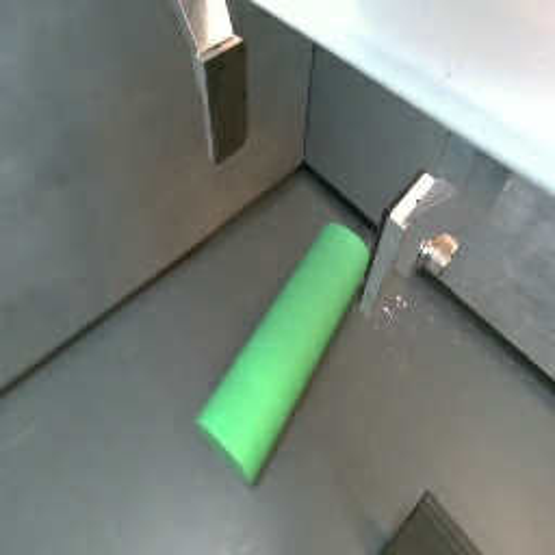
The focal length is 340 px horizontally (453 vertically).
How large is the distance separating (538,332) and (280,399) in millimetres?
180

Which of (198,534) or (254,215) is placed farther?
(254,215)

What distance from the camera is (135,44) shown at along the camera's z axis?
25.0 centimetres

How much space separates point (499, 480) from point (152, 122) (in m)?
0.297

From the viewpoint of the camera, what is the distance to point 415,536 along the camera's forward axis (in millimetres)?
166

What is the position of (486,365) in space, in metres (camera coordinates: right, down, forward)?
(0.153, 0.045, 0.239)

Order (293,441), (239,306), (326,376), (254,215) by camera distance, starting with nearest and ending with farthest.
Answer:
(293,441) → (326,376) → (239,306) → (254,215)

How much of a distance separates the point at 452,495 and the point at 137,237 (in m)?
0.248

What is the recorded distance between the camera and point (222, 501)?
196mm

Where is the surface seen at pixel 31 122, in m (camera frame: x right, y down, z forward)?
(-0.158, -0.078, 0.222)

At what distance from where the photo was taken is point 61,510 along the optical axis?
0.635 ft

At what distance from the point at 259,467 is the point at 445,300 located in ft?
0.575

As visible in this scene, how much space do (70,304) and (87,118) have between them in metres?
0.100

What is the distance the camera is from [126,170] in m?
0.252

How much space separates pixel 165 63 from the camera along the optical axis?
0.262 meters

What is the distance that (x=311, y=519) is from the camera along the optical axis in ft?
0.631

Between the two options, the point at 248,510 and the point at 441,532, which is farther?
the point at 248,510

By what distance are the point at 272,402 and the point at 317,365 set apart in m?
0.053

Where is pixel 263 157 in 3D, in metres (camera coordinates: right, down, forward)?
(-0.007, -0.084, 0.310)

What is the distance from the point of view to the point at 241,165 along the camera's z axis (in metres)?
0.299

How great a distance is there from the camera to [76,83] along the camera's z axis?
0.233m

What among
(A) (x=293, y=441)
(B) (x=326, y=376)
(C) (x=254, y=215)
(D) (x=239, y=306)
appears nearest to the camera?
(A) (x=293, y=441)

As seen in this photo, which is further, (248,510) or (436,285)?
(436,285)
